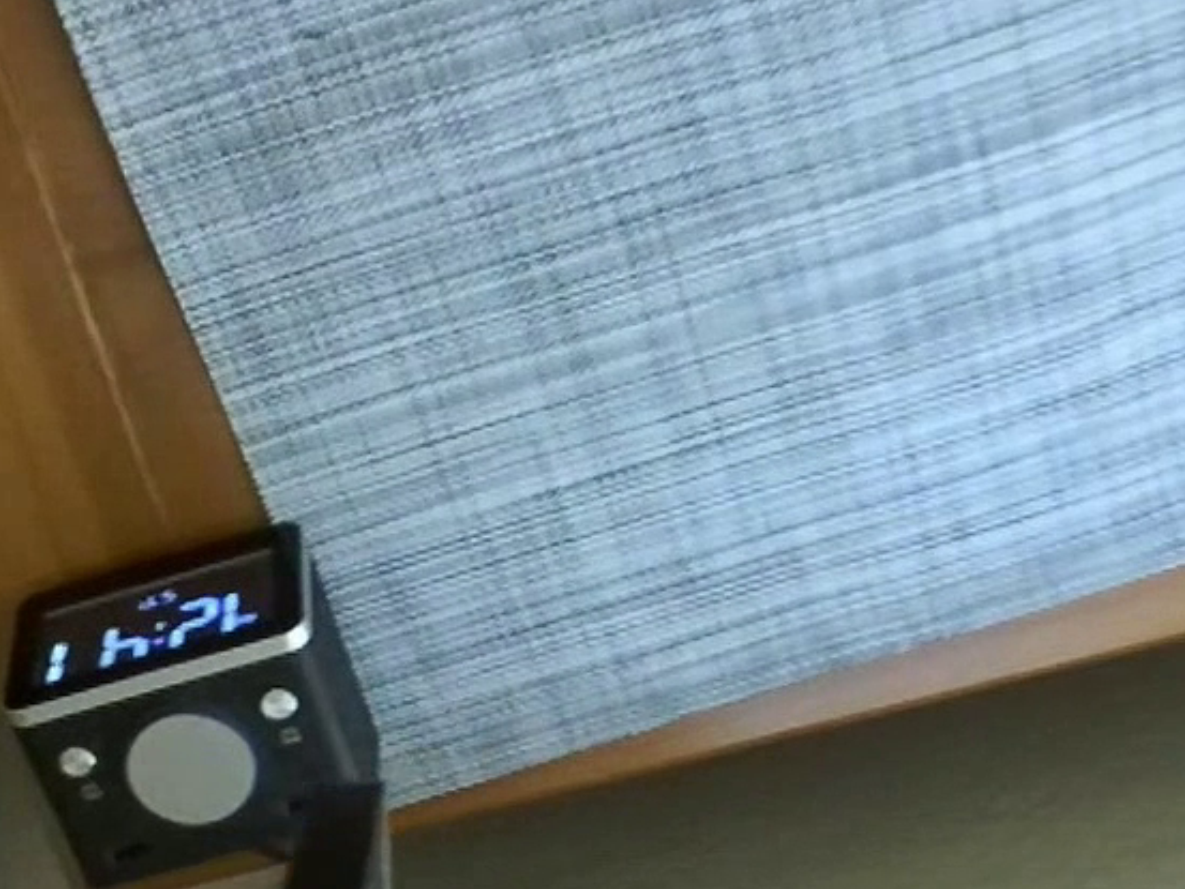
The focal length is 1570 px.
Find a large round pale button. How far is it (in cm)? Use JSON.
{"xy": [189, 759], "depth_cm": 49.0}
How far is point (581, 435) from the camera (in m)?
0.525
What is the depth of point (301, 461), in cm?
52.1
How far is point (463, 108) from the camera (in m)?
0.478
